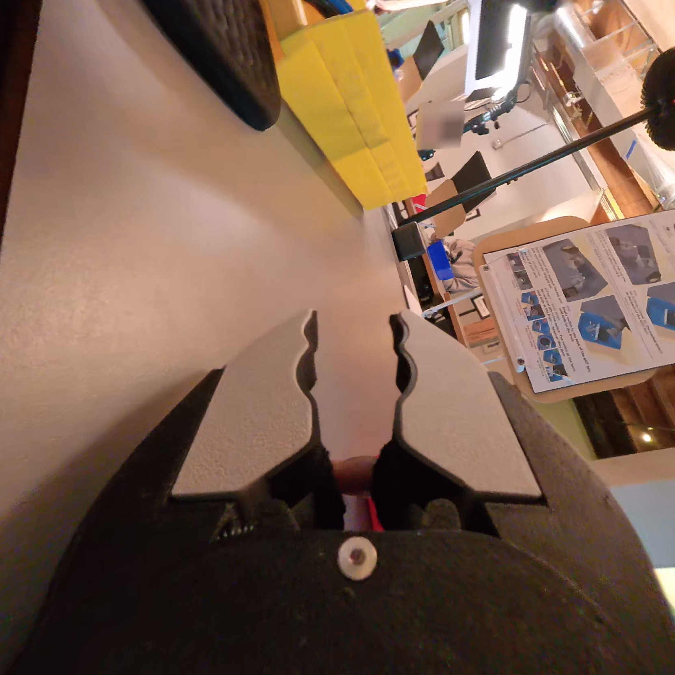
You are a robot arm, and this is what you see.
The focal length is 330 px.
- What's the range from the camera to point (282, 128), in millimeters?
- 297 mm, roughly.
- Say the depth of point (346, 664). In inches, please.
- Around 1.6 in.
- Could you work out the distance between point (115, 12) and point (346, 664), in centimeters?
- 23.5 cm or so.
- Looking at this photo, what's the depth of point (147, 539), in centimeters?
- The depth is 5.8 cm.
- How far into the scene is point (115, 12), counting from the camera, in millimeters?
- Looks like 149 mm.
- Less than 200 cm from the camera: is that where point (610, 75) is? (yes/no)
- No
